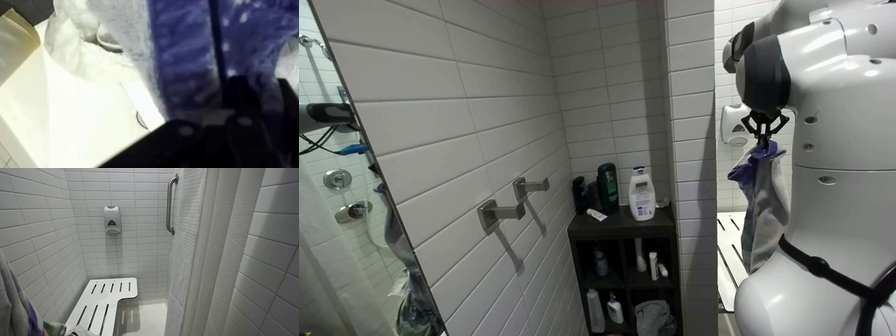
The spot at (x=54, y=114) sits 151.7 cm from the camera.
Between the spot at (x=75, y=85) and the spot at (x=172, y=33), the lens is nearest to the spot at (x=172, y=33).
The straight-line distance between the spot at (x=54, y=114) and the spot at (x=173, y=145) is 144.6 cm.
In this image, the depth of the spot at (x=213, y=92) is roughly 15.6 cm.
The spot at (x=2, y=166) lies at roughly 138.1 cm from the camera.
